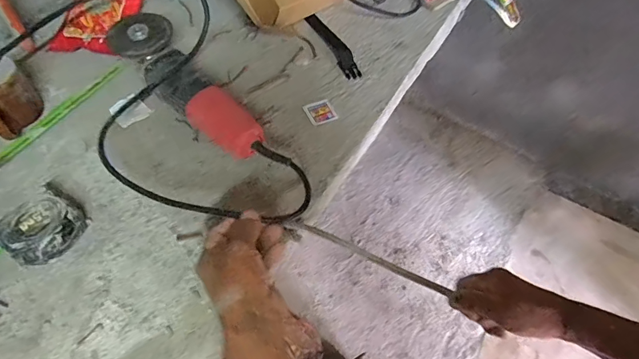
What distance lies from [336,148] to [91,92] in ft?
1.330

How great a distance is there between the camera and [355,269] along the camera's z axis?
4.892 ft

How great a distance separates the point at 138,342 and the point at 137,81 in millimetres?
404

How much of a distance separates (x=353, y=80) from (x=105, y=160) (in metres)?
0.418

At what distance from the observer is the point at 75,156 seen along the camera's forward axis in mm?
585

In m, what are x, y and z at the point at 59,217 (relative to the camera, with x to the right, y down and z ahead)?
(-0.318, 0.047, 0.491)

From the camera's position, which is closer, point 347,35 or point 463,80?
point 347,35

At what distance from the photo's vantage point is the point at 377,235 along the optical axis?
63.11 inches

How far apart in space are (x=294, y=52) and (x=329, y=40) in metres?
0.074

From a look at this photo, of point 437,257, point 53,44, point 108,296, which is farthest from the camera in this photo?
point 437,257

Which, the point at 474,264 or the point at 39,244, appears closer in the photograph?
the point at 39,244

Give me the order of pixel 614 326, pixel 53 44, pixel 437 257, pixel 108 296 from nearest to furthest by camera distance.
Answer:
pixel 614 326 → pixel 108 296 → pixel 53 44 → pixel 437 257

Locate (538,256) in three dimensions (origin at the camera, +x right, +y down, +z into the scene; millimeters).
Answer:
(908, 318, 1663)

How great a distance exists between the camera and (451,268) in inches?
60.88

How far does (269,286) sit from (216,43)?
1.738 ft

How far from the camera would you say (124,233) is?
53.9 cm

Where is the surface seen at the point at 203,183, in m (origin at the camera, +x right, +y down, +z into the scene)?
(-0.168, 0.005, 0.584)

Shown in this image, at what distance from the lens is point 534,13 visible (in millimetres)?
1564

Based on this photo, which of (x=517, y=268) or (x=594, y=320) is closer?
(x=594, y=320)

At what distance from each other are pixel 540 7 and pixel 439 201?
840 millimetres

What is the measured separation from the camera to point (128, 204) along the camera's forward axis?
556mm

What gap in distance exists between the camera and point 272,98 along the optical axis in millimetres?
680

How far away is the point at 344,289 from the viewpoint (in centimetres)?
146.7
